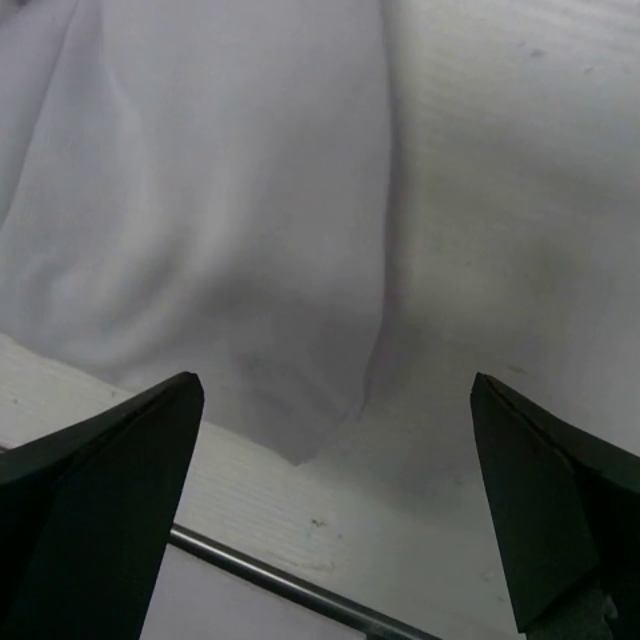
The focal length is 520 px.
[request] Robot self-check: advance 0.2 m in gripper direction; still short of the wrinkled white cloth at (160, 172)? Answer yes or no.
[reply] no
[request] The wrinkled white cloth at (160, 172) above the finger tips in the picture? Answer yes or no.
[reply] yes
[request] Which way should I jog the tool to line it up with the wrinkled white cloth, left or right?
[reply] left
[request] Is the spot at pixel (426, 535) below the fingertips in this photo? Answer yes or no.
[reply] yes
